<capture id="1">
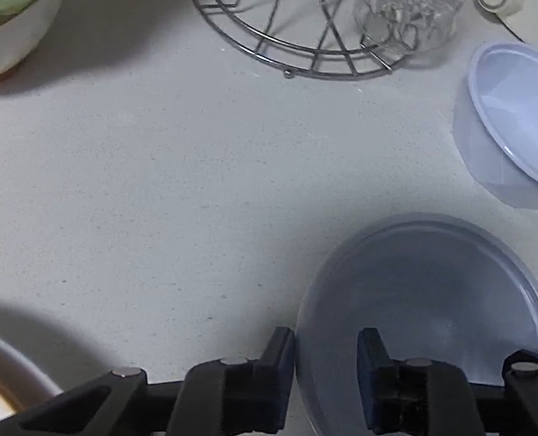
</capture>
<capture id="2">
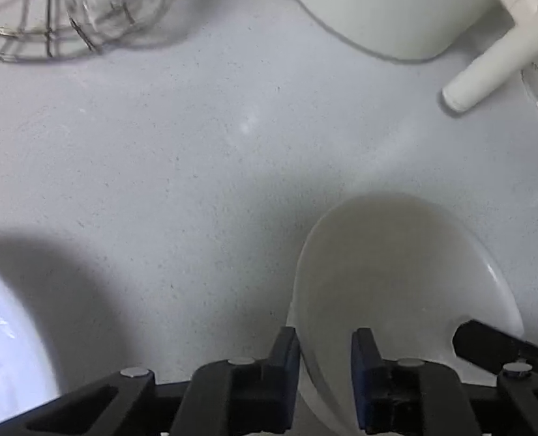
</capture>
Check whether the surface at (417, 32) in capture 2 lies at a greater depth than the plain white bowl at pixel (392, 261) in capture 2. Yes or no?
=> Yes
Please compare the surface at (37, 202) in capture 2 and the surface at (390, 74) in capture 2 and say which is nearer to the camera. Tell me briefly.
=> The surface at (37, 202) in capture 2 is the nearer one.
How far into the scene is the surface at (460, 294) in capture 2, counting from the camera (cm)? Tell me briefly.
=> The surface at (460, 294) in capture 2 sits about 21.8 cm away.
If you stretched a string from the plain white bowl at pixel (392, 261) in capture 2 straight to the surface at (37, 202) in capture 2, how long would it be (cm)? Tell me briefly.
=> They're about 17.0 cm apart.
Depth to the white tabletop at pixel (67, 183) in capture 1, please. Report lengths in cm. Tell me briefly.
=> Maybe 23.1 cm.
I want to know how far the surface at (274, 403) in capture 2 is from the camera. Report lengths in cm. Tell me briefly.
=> Its depth is about 10.2 cm.
